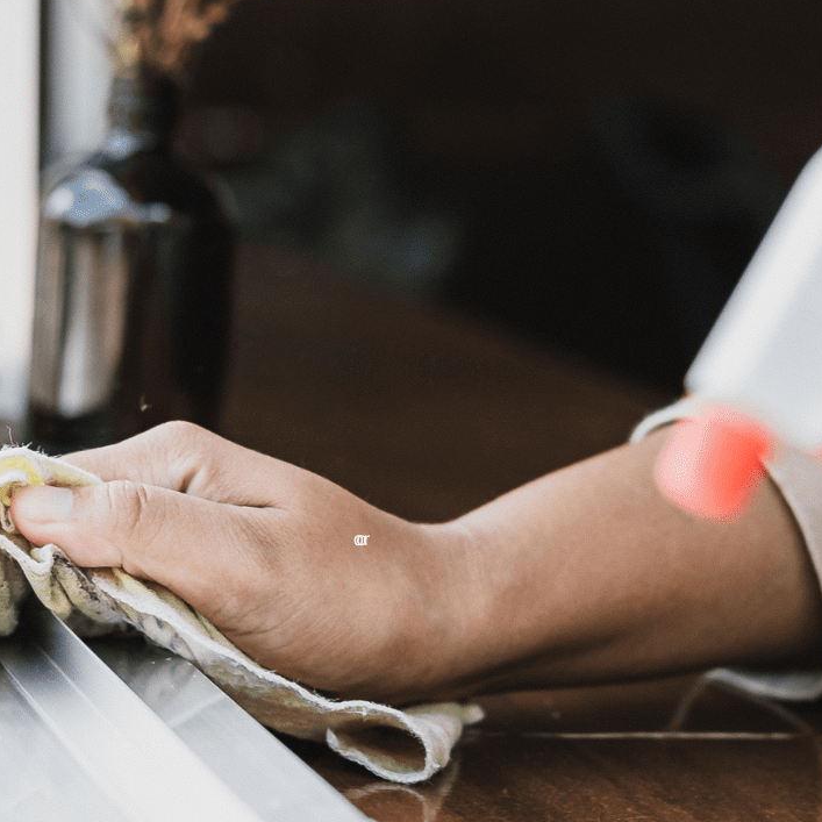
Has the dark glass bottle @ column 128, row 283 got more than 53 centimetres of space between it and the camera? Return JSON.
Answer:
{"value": true}
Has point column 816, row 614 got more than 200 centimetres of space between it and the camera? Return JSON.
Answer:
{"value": false}
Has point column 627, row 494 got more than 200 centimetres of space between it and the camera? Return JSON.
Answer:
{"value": false}
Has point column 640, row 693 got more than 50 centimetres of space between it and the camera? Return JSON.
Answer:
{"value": true}
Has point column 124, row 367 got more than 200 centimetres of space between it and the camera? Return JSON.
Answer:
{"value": false}
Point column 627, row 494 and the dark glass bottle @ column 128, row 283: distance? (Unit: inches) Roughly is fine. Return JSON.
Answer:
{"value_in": 12}
